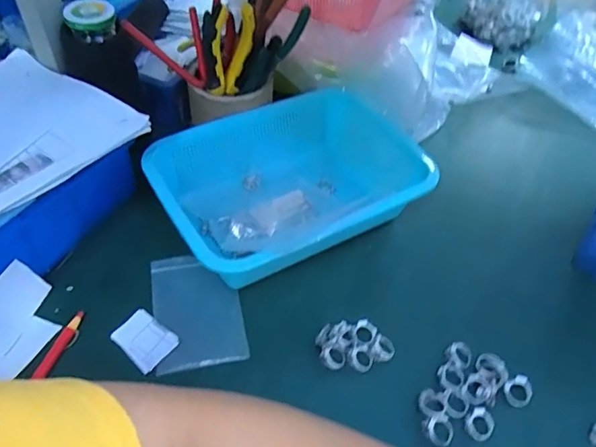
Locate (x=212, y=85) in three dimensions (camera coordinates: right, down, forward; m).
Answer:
(-0.092, -0.148, 0.535)

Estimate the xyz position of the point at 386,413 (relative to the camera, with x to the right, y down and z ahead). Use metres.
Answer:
(0.074, 0.157, 0.415)

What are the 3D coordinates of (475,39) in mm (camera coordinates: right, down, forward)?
(292, -304, 824)

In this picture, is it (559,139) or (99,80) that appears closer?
(99,80)

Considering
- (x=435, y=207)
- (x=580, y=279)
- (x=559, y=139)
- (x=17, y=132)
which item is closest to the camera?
(x=17, y=132)

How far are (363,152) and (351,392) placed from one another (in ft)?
0.895

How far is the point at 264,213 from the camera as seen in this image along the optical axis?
1.781ft

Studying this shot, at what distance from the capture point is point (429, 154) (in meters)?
0.630

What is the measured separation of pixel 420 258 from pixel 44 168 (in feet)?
1.227

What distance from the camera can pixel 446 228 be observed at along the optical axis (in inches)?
22.48

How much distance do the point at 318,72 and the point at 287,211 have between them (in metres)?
0.178

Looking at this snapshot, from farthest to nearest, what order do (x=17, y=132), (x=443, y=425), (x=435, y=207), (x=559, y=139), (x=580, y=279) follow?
(x=559, y=139) → (x=435, y=207) → (x=580, y=279) → (x=17, y=132) → (x=443, y=425)

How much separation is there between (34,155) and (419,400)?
0.386 m

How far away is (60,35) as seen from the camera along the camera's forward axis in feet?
1.652

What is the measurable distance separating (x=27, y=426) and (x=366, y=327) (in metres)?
0.324

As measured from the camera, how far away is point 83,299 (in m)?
0.482

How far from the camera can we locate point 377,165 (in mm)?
570

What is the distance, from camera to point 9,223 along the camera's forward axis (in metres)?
0.413

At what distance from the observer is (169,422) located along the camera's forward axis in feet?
0.757

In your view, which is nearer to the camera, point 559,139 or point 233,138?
point 233,138

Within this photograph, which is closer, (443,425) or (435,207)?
(443,425)

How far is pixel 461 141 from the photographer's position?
65.8cm

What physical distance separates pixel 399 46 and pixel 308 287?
32.6 centimetres
